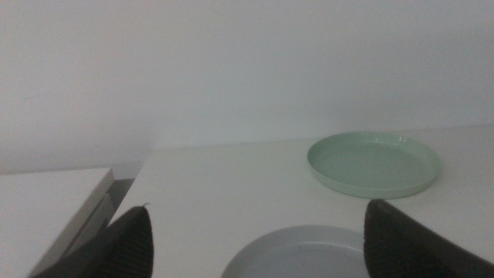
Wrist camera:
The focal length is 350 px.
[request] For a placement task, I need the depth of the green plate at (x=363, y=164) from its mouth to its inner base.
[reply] Around 1.5 cm.
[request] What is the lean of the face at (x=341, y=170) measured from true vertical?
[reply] Around 90°.
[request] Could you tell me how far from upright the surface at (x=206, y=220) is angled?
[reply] Around 90°.
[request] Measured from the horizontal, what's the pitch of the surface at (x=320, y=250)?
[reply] Around 15°.
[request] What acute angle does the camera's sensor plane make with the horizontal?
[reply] Around 67°.
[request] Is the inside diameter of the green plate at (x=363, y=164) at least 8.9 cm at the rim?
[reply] Yes.
